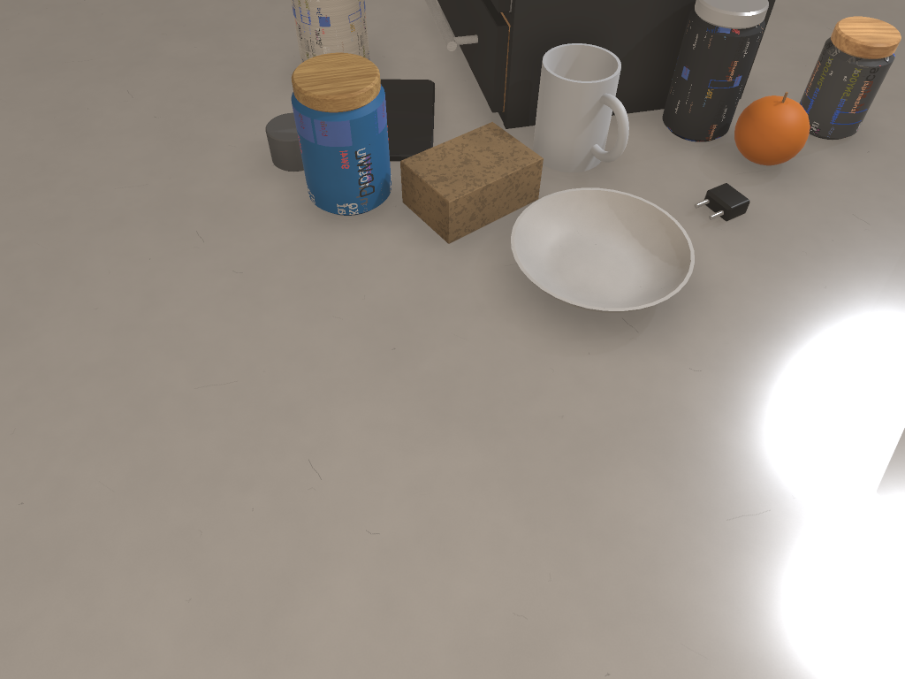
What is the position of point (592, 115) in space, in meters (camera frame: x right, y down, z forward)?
(0.129, -0.207, 0.649)

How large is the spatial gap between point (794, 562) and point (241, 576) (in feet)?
1.12

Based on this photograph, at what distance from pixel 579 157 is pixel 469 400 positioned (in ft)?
0.98

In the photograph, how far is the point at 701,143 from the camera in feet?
2.39

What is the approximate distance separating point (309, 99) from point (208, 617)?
386mm

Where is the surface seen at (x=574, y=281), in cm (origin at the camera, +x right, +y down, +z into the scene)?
(10.2, -4.9, 59.0)

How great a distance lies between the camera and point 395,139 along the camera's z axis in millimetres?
715

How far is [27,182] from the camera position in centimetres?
67.8

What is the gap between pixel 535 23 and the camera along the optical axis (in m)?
0.66

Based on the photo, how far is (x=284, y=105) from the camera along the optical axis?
0.77 m

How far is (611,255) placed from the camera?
2.008ft

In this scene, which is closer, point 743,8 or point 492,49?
point 743,8

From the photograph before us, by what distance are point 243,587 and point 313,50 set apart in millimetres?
579

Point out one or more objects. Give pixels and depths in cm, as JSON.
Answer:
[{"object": "bowl", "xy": [602, 249], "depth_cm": 61.6}, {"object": "jar", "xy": [342, 133], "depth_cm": 57.7}]

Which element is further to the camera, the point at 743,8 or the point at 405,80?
the point at 405,80

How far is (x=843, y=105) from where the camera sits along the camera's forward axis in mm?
699

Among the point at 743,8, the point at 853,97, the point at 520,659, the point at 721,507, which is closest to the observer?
the point at 520,659

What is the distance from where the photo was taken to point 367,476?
474 mm
